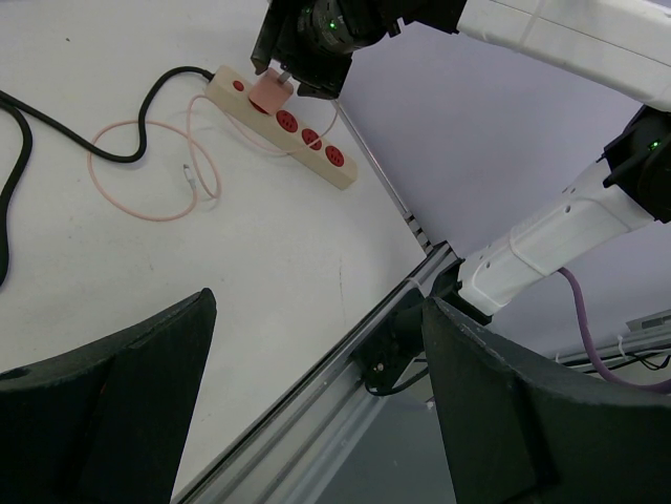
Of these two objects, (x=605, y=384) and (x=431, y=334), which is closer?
(x=605, y=384)

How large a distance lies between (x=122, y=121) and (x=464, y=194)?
57.0cm

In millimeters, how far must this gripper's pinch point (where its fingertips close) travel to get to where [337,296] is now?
400

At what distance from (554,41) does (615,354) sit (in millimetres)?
594

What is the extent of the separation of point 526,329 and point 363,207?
0.41 m

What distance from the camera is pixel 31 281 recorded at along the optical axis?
1.055 feet

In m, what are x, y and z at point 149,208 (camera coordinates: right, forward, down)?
(-0.188, 0.417, -0.047)

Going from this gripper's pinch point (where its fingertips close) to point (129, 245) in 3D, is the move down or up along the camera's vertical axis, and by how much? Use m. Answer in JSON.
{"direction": "up", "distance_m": 0.027}

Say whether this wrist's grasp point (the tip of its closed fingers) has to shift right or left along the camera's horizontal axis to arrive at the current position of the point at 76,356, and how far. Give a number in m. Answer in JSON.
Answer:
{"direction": "left", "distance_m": 0.049}

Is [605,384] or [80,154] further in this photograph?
[80,154]

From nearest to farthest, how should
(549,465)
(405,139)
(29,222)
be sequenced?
1. (549,465)
2. (29,222)
3. (405,139)

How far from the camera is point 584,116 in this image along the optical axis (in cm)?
61.3

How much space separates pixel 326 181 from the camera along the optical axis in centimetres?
63.7

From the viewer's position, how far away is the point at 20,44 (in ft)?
1.30

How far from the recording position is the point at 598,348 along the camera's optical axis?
28.55 inches

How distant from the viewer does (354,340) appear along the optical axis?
1.734ft

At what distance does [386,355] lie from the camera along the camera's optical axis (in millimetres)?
542

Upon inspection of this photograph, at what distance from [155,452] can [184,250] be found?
0.34 m

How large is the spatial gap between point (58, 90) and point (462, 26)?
38.3 cm

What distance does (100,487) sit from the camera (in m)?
0.08

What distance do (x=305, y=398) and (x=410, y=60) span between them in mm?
595

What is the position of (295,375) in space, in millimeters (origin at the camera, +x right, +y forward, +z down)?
(-43, 452, 133)

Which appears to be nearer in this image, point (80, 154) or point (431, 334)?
point (431, 334)

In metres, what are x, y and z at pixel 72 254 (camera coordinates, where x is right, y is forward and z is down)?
(-0.225, 0.350, 0.000)

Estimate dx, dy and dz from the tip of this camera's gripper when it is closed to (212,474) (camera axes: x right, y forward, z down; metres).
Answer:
(-0.100, 0.204, 0.173)

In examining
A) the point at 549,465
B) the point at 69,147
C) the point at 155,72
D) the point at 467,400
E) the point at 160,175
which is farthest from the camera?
the point at 155,72

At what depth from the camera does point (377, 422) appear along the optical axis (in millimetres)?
501
